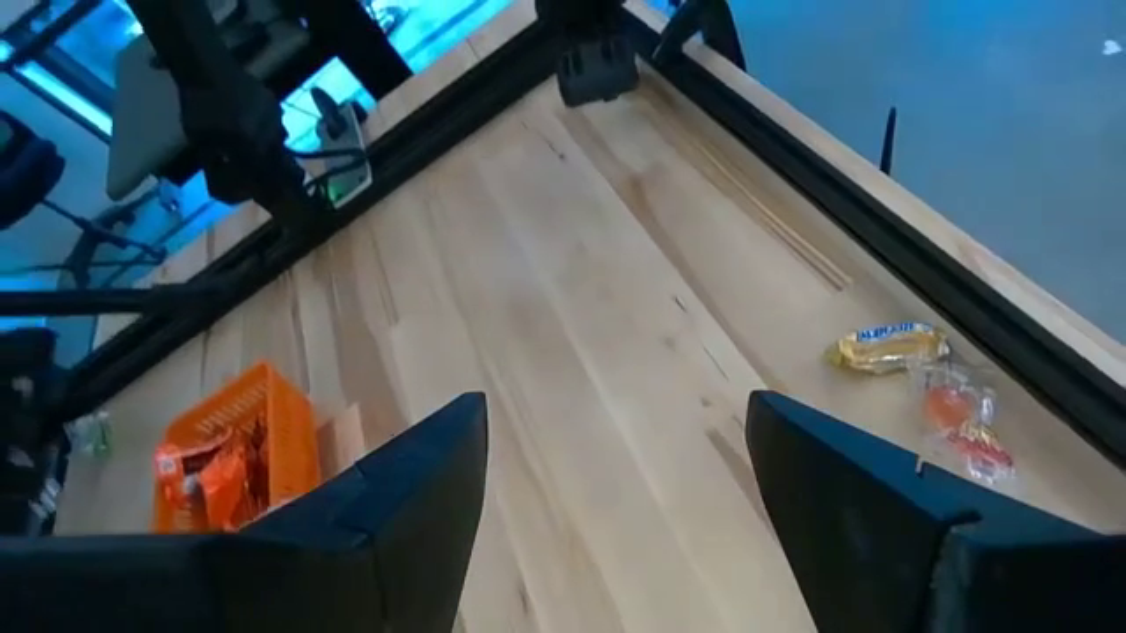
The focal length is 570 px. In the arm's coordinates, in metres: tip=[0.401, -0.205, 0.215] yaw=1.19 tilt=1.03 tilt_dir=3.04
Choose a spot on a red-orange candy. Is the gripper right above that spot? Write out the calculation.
Red-orange candy: at (959, 419)
Going straight down, the gripper lands at: (786, 595)
Error right in the image ≈ 0.094 m
Error up in the image ≈ 0.068 m
Image right, in the arm's axes = (cos(yaw), sin(yaw)) = (cos(1.19), sin(1.19)) = (0.372, 0.928)
Image up, in the arm's axes = (-sin(yaw), cos(yaw)) = (-0.928, 0.372)
Move = error right × image right + error up × image up = 0.094 × (0.372, 0.928) + 0.068 × (-0.928, 0.372) = (-0.028, 0.113) m
New position = tip + move = (0.401, -0.205) + (-0.028, 0.113) = (0.373, -0.092) m
Length of the move = √((-0.028)² + 0.113²) = 0.116 m
Lined up (within 0.02 m)? 0.116 ≥ 0.02, so no
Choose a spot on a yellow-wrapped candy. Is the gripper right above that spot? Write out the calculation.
Yellow-wrapped candy: at (889, 345)
Going straight down, the gripper lands at: (786, 595)
Error right in the image ≈ 0.076 m
Error up in the image ≈ 0.112 m
Image right, in the arm's axes = (cos(yaw), sin(yaw)) = (cos(1.19), sin(1.19)) = (0.372, 0.928)
Image up, in the arm's axes = (-sin(yaw), cos(yaw)) = (-0.928, 0.372)
Move = error right × image right + error up × image up = 0.076 × (0.372, 0.928) + 0.112 × (-0.928, 0.372) = (-0.076, 0.112) m
New position = tip + move = (0.401, -0.205) + (-0.076, 0.112) = (0.325, -0.093) m
Length of the move = √((-0.076)² + 0.112²) = 0.135 m
Lined up (within 0.02 m)? 0.135 ≥ 0.02, so no
